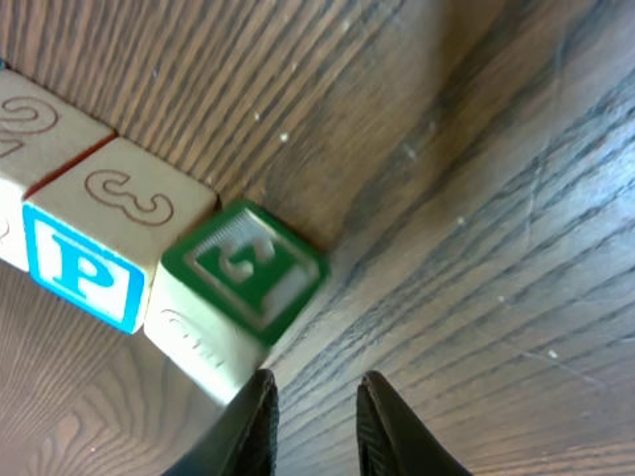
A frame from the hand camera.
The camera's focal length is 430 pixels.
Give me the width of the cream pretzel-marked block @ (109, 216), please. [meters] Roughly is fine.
Roughly 0.03 m.
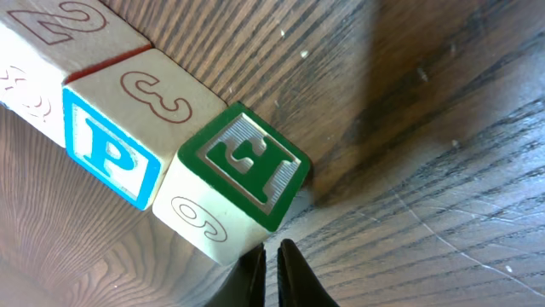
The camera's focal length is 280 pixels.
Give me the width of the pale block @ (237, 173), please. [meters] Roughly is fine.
Roughly 0.03 m.
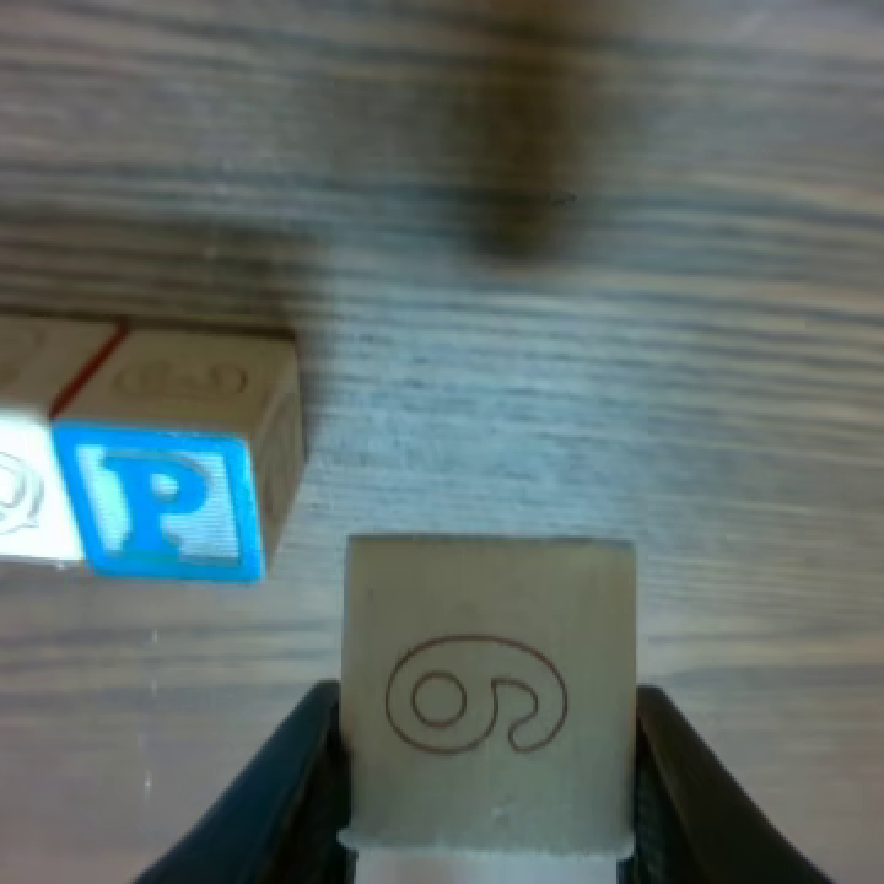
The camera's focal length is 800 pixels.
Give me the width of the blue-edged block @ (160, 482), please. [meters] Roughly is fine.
Roughly 0.03 m.
